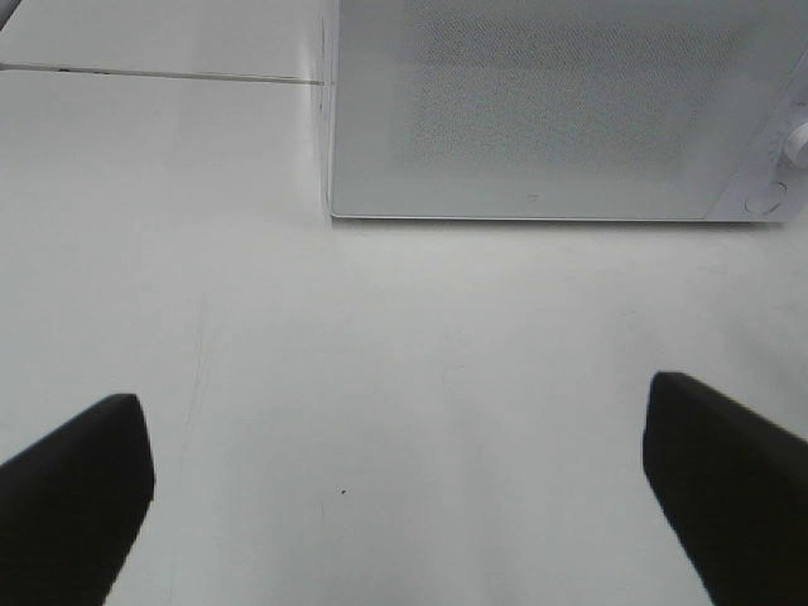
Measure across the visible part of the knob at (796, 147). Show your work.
Physical span ≈ 2.9 cm
Edges: (796, 129), (796, 164)
Span in the image = 164 - 129 = 35 px
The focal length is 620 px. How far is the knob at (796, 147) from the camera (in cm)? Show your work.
Distance = focal length · physical span / span in the image = 620 · 2.9 / 35 = 51.4 cm
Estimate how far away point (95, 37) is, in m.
0.735
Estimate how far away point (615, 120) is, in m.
0.484
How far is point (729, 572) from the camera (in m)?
0.097
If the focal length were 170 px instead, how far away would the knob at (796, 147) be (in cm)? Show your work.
Distance = focal length · physical span / span in the image = 170 · 2.9 / 35 = 14.1 cm
